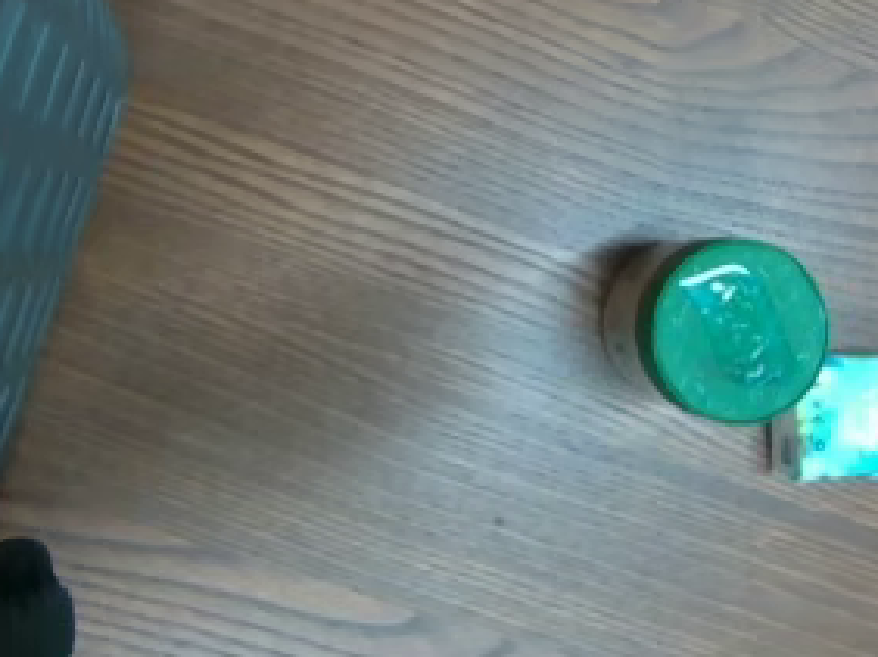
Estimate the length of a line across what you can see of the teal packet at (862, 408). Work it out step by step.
Physical size ≈ 5.0 cm
Endpoints: (862, 356), (862, 477)
Apparent size = 477 − 356 = 121 px
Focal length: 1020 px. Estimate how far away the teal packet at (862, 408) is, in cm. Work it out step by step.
Depth = focal length × physical size ÷ apparent size = 1020 × 5.0 ÷ 121 = 42.1 cm
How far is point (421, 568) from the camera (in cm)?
41.7
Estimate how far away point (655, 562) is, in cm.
43.2
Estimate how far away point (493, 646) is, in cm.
42.1
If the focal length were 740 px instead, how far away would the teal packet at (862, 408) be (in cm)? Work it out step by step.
Depth = focal length × physical size ÷ apparent size = 740 × 5.0 ÷ 121 = 30.6 cm
